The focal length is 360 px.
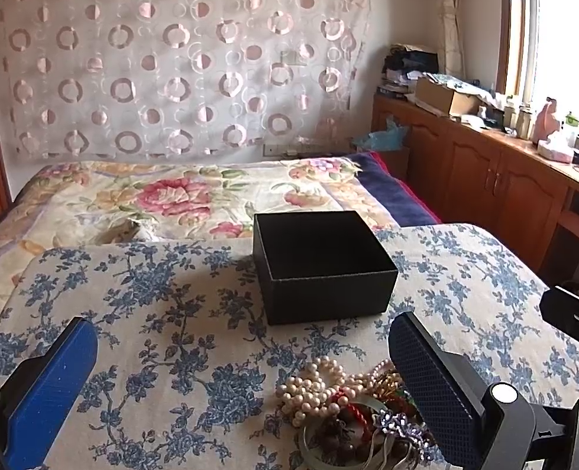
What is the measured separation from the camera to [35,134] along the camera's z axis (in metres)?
1.738

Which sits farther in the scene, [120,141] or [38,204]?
[120,141]

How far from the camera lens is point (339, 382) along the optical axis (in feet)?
0.940

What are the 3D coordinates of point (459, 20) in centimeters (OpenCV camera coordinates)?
(110.8, -129.1, 180.1)

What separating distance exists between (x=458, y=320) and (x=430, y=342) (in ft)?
1.039

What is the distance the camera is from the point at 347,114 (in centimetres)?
225.7

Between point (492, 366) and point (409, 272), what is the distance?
0.544 feet

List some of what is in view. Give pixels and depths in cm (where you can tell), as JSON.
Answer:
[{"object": "floral quilt", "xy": [186, 193], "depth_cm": 125.0}, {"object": "blue-flowered cloth", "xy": [156, 346], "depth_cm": 30.6}, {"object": "pearl necklace", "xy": [310, 388]}]

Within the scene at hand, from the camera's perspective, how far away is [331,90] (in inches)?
84.75

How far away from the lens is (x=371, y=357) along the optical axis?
0.318 metres

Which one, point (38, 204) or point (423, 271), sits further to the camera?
point (38, 204)

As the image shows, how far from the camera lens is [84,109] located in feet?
5.844

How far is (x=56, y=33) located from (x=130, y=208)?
4.447ft

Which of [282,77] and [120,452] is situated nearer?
[120,452]

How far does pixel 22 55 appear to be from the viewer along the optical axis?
4.866 feet

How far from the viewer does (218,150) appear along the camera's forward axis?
2.171 m

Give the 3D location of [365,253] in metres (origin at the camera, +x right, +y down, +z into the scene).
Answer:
(0.088, 0.021, 0.412)

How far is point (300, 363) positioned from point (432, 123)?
71.77 inches
